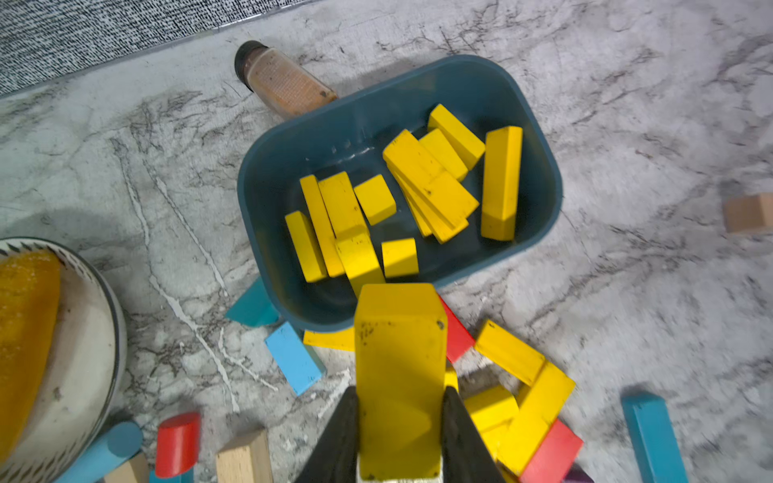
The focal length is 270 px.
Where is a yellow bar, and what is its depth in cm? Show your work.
Pixel: (302, 232)
Opposite edges: (294, 211), (318, 280)
Apparent span = √((318 - 294)² + (280 - 211)²) = 73 px
True span ≈ 6.1 cm
Depth = focal length · true span / apparent span = 270 · 6.1 / 73 = 22.6 cm
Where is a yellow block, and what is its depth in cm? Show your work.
Pixel: (401, 323)
Opposite edges: (357, 383), (443, 379)
Apparent span = √((443 - 357)² + (383 - 379)²) = 86 px
True span ≈ 2.6 cm
Depth = focal length · true span / apparent span = 270 · 2.6 / 86 = 8.2 cm
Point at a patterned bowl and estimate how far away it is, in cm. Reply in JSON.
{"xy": [87, 356], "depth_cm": 24.6}
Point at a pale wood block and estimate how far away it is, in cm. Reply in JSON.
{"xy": [242, 458], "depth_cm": 21.6}
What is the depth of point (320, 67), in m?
0.286
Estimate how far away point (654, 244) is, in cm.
26.0
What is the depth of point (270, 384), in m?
0.249
